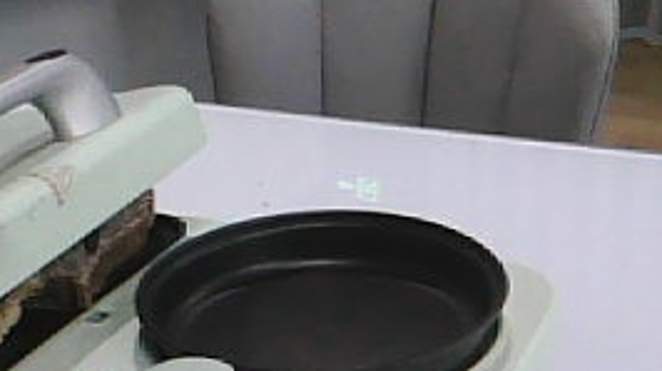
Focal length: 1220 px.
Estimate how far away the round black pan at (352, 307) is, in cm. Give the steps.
True span ≈ 15.6 cm
Opposite edges: (138, 308), (498, 308)
Apparent span = 498 - 138 = 360 px
Distance from the camera = focal length * true span / apparent span = 1220 * 15.6 / 360 = 52.9 cm
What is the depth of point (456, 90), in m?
1.416
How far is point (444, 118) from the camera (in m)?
1.439
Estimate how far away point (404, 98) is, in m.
1.456
